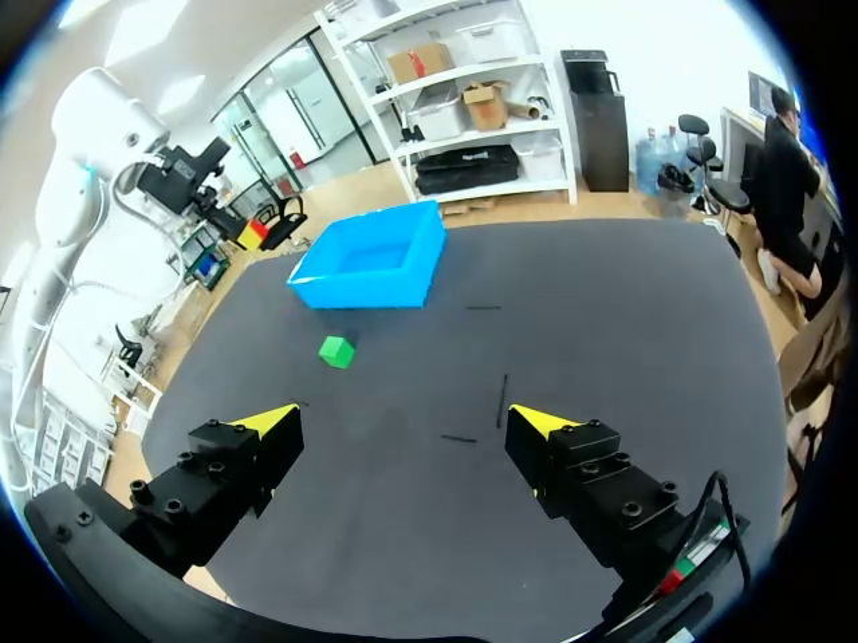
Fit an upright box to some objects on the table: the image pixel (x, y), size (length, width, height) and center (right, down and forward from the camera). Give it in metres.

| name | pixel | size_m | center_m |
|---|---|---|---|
| green cube | [339, 352] | [0.037, 0.034, 0.027] | [-0.121, 0.045, 0.362] |

